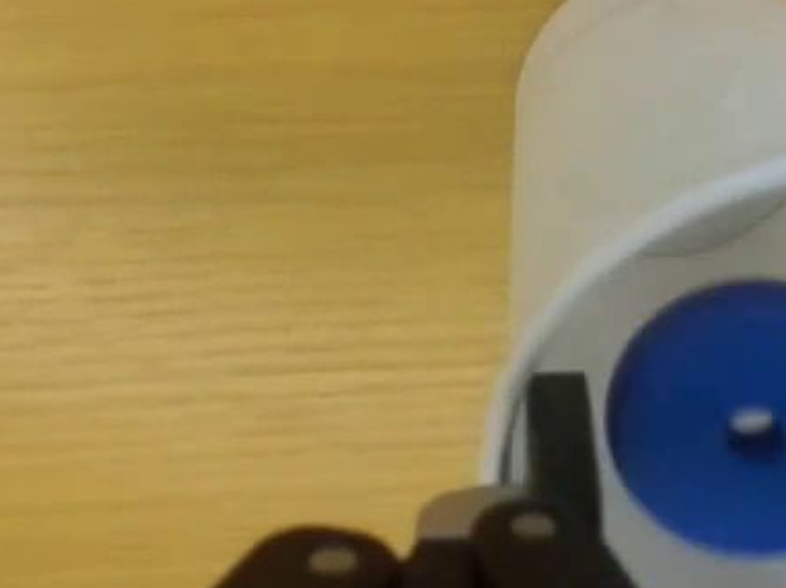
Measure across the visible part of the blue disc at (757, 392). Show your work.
True span ≈ 3.7 cm
Edges: (757, 281), (757, 558)
Span in pixels = 558 - 281 = 277 px
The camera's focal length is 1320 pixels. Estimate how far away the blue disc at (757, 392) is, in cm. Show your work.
Distance from the camera = focal length × true span / span in pixels = 1320 × 3.7 / 277 = 17.6 cm
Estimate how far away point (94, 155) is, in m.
0.251
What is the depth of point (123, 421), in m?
0.285
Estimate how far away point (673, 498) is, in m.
0.172
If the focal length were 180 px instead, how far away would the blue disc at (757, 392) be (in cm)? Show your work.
Distance from the camera = focal length × true span / span in pixels = 180 × 3.7 / 277 = 2.4 cm
